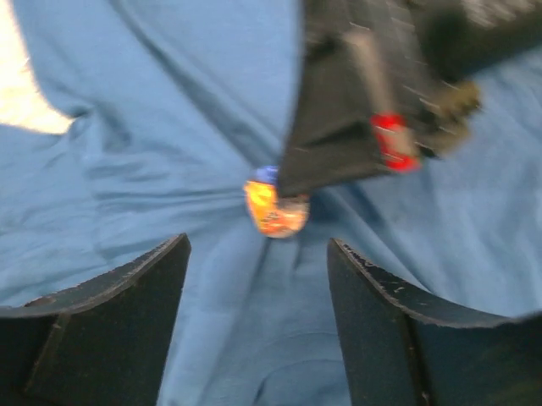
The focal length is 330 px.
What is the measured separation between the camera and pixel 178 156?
252 millimetres

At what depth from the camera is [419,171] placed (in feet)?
0.857

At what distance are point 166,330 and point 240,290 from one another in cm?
11.8

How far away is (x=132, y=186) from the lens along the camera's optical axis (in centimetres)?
24.8

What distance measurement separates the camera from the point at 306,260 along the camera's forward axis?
0.242 meters

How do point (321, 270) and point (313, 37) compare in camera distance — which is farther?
point (321, 270)

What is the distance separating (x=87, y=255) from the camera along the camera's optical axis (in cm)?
23.8

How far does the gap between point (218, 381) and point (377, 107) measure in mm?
205

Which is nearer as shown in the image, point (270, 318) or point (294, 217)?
point (294, 217)

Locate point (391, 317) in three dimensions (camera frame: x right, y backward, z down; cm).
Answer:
(2.6, -7.1, 2.4)

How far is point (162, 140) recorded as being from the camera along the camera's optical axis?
254 mm

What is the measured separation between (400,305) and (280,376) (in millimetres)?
182

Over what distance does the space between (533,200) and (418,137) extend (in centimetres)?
22.3

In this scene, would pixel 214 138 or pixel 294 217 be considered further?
pixel 214 138

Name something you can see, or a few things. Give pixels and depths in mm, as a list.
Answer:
- brooch [275,209]: 196 mm
- shirt [170,111]: 256 mm

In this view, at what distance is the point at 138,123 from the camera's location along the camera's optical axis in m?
0.255

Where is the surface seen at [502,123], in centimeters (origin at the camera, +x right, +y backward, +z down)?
(19.3, -27.2, -6.8)

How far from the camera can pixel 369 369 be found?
0.283ft
